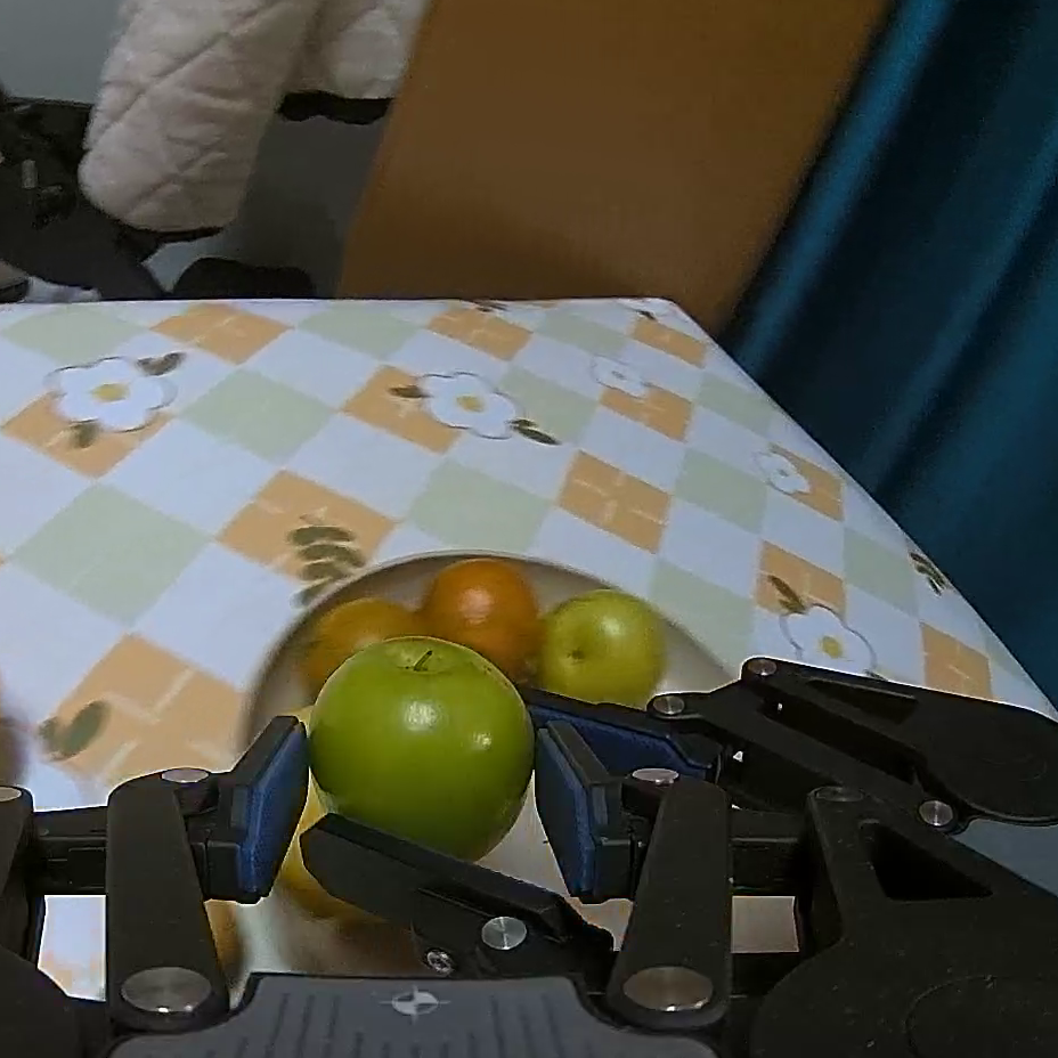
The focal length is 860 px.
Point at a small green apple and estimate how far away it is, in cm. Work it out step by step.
Pixel: (603, 645)
Opposite edges: (540, 635), (667, 657)
Size in the image = √((667 - 540)² + (657 - 635)²) = 129 px
True size ≈ 4.5 cm
Distance = focal length · true size / size in the image = 860 · 4.5 / 129 = 30.0 cm
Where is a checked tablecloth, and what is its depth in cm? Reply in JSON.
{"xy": [164, 497], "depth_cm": 32.6}
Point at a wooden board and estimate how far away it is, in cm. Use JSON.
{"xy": [643, 30], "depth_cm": 50.3}
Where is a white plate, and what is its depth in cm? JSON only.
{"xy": [275, 668], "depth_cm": 25.3}
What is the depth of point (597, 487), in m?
0.413
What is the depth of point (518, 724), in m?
0.147
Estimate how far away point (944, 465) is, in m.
0.547
